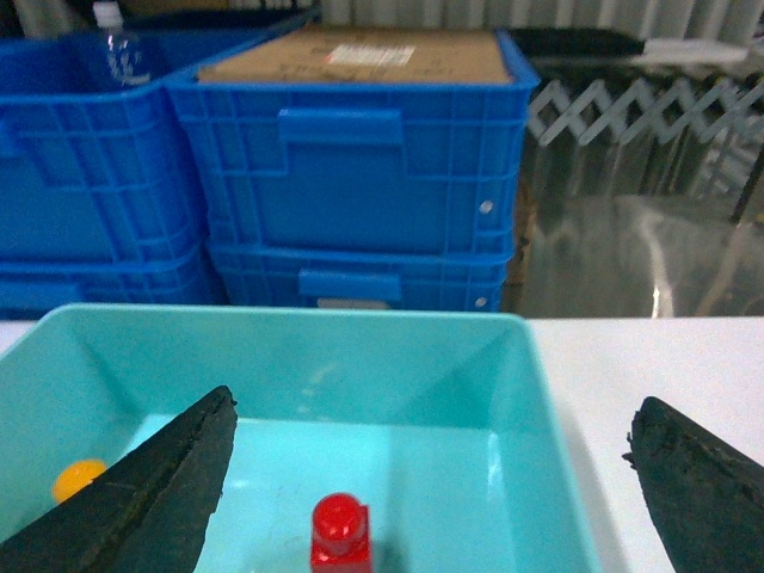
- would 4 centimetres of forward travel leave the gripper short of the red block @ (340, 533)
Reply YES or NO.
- YES
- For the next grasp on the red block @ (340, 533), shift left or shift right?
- left
